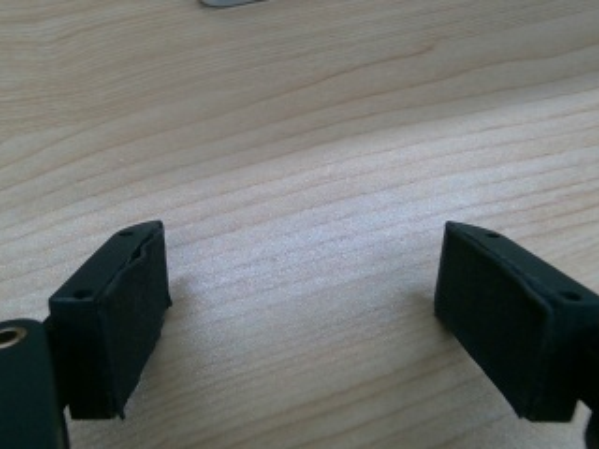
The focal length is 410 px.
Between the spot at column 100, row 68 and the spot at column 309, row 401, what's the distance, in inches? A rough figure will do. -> Straight line: 5 inches.
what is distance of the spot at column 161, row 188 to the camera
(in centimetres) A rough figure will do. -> The camera is 12 centimetres from the spot at column 161, row 188.
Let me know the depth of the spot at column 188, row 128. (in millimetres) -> 134 millimetres or so.
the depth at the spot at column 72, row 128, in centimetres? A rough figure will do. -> I'd estimate 13 centimetres.
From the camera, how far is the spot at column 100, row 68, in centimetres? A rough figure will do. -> Depth: 15 centimetres.
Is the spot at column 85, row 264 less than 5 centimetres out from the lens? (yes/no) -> no
